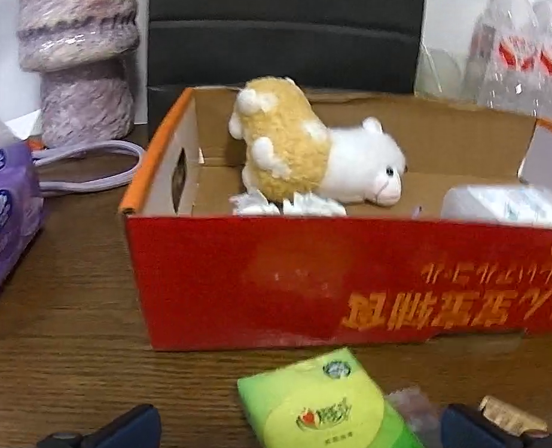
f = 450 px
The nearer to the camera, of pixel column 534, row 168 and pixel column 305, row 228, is pixel column 305, row 228.
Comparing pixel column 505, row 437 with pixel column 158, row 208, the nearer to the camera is pixel column 505, row 437.
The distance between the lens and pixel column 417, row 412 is 6.6 inches.
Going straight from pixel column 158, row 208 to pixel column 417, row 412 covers 5.9 inches.
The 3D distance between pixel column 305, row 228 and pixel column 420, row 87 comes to 15.3 inches.
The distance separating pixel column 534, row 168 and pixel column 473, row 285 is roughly 10.8 inches.
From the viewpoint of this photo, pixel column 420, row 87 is 18.9 inches away.
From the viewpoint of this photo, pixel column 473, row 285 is 7.3 inches away.
